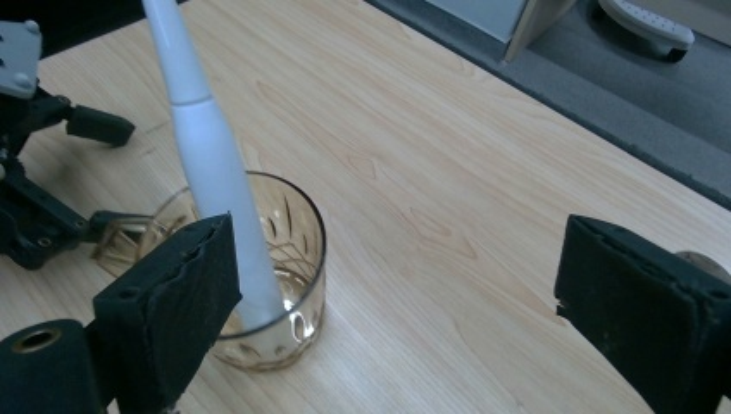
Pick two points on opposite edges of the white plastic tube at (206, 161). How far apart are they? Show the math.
Actual size: about 2.0 cm
Edge pixels: (185, 169), (236, 152)
Apparent size = sqrt((236 - 185)^2 + (169 - 152)^2) = 54 px
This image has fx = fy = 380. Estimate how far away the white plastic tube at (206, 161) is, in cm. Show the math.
Depth = focal length * actual size / apparent size = 380 * 2.0 / 54 = 14.1 cm
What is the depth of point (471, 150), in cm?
32.9
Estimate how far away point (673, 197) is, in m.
0.317
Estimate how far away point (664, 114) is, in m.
1.278
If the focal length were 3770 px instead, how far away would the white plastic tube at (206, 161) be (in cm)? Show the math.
Depth = focal length * actual size / apparent size = 3770 * 2.0 / 54 = 139.6 cm
